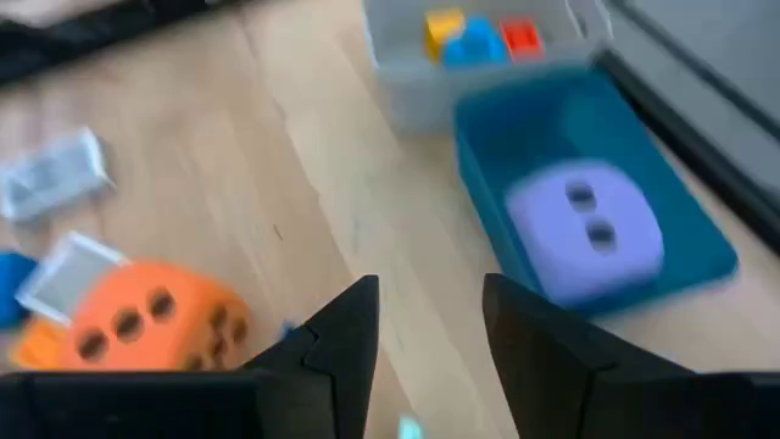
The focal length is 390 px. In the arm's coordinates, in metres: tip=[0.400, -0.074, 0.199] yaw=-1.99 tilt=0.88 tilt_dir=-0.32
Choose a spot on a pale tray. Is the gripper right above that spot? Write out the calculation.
Pale tray: at (427, 76)
Going straight down, the gripper lands at: (440, 382)
Offset right in the image ≈ 0.003 m
Offset up in the image ≈ 0.208 m
Image right, in the arm's axes = (cos(yaw), sin(yaw)) = (cos(-1.99), sin(-1.99)) = (-0.407, -0.913)
Image up, in the arm's axes = (-sin(yaw), cos(yaw)) = (0.913, -0.407)
Move = offset right × image right + offset up × image up = 0.003 × (-0.407, -0.913) + 0.208 × (0.913, -0.407) = (0.189, -0.087) m
New position = tip + move = (0.400, -0.074) + (0.189, -0.087) = (0.589, -0.161) m
Length of the move = √(0.189² + (-0.087)²) = 0.208 m
Lined up (within 0.02 m)? 0.208 ≥ 0.02, so no
